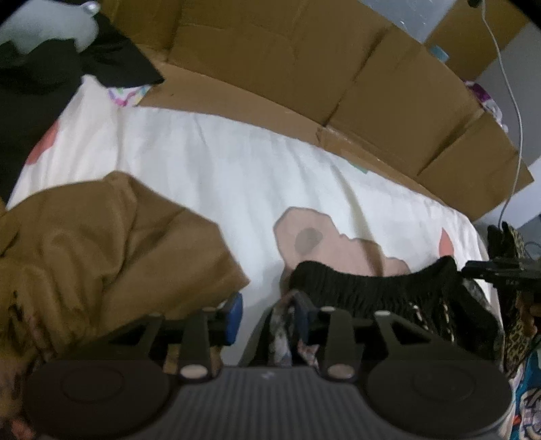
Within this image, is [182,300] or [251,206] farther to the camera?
[251,206]

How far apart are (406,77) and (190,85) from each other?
331mm

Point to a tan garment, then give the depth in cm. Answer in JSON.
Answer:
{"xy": [112, 244], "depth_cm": 13.6}

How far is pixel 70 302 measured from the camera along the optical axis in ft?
0.36

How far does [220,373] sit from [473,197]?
592 millimetres

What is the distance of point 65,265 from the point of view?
113 millimetres

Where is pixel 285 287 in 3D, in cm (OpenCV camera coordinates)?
(1.4, 4.0, 20.9)

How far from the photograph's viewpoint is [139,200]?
17.7 centimetres

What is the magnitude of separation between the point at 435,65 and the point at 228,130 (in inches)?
12.89

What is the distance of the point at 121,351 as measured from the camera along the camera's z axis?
63mm

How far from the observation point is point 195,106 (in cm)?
29.9

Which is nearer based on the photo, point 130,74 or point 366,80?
point 130,74

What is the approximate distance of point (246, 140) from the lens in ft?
0.88

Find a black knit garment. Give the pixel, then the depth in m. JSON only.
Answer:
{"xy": [369, 288], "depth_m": 0.225}

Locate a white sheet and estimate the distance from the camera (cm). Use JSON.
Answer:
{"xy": [216, 176], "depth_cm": 23.0}

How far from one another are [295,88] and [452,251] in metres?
0.39

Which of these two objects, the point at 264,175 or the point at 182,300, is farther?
the point at 264,175

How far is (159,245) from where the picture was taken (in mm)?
159

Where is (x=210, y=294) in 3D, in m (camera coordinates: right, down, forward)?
(-0.040, 0.038, 0.168)

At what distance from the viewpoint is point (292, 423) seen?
0.04 metres
